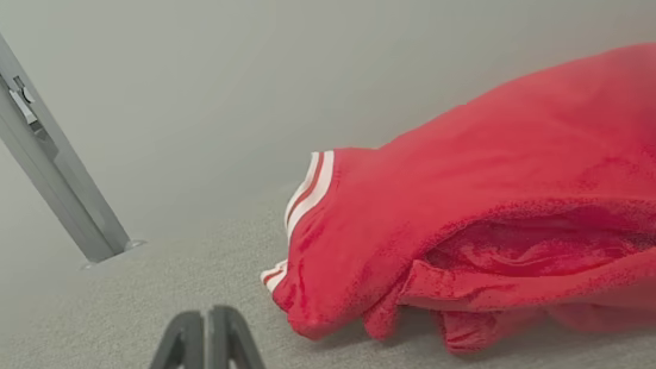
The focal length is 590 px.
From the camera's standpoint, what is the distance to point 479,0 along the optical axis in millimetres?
727

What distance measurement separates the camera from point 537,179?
0.278m

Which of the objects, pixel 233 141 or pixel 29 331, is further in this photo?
pixel 233 141

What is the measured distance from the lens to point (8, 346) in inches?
15.63

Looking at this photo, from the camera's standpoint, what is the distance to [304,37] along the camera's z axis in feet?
2.336

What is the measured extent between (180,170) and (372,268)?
0.533 m

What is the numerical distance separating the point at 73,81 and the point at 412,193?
1.781ft

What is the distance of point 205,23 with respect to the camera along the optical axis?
0.688m

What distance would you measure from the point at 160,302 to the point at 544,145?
242 mm

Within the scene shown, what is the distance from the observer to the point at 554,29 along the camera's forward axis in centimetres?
75.5

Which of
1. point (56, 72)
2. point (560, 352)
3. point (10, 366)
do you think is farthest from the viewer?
point (56, 72)

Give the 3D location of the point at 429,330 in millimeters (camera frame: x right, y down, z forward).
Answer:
(46, 68, 283)

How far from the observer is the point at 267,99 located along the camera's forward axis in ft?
2.412

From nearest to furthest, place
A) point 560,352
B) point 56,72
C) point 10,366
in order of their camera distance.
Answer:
point 560,352 < point 10,366 < point 56,72

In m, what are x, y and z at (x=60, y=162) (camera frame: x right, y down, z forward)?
(-0.348, -0.033, 0.730)

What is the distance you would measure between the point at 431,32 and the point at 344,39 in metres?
0.097

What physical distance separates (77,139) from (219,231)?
36.6cm

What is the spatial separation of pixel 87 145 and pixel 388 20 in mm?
388

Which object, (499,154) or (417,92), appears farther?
(417,92)

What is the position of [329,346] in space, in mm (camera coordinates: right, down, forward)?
(1, 81, 291)

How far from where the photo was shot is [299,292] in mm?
290

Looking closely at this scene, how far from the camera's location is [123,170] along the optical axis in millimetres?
745

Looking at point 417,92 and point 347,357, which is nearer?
point 347,357
